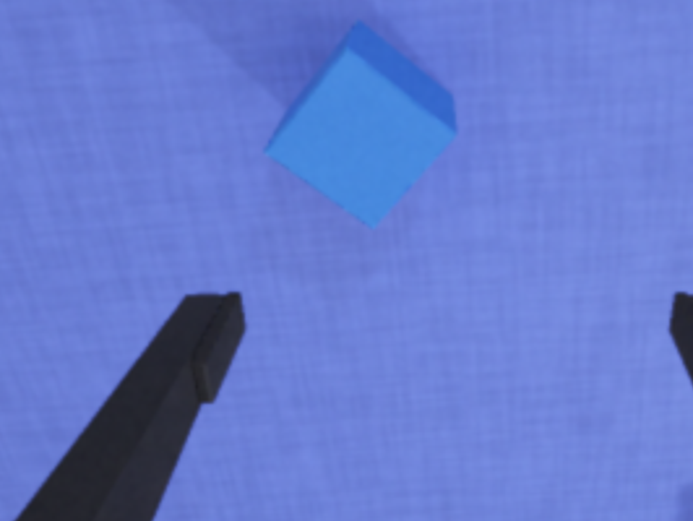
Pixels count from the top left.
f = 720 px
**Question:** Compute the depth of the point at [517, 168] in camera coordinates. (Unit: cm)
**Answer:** 20.4 cm.

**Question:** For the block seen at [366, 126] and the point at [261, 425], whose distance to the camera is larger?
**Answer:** The point at [261, 425].

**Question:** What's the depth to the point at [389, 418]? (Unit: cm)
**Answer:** 25.5 cm.

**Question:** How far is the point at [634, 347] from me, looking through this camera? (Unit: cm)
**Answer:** 23.1 cm.

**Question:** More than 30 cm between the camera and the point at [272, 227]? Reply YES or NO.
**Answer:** NO.

